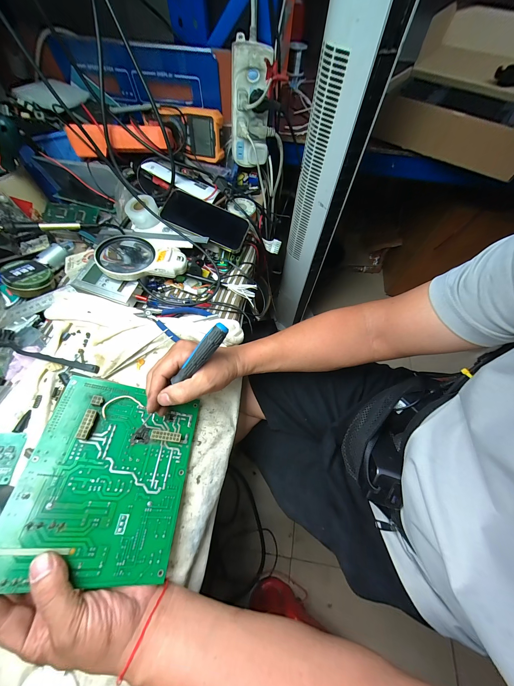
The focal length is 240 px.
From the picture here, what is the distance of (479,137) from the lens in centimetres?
52.8

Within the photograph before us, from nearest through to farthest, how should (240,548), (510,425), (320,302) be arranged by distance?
(510,425) < (240,548) < (320,302)

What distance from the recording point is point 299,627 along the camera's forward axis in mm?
227

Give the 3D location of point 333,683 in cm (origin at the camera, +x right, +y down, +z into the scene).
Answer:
(6.1, 26.8, 18.6)

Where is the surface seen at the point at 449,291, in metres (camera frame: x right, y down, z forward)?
(0.210, -0.056, 0.258)

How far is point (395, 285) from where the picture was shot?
1.285 meters

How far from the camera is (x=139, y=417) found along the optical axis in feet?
0.977

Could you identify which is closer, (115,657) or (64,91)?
(115,657)

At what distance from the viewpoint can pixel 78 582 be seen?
0.219 m

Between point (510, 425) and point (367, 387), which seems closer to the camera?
point (510, 425)

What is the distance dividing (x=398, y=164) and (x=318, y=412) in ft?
2.153

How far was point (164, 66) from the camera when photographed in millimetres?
422

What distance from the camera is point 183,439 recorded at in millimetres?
308

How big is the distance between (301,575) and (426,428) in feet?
2.628

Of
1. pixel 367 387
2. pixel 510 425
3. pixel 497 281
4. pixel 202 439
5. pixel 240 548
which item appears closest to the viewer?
pixel 510 425

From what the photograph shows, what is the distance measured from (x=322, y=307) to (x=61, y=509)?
1176 mm

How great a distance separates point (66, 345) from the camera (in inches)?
14.96

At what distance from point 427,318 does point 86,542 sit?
16.97 inches

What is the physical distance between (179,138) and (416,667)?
1.436m

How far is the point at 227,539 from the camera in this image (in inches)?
31.09

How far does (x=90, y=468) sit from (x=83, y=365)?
0.163 meters

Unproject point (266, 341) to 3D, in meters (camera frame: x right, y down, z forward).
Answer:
(0.013, -0.003, 0.347)

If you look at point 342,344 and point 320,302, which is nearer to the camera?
point 342,344
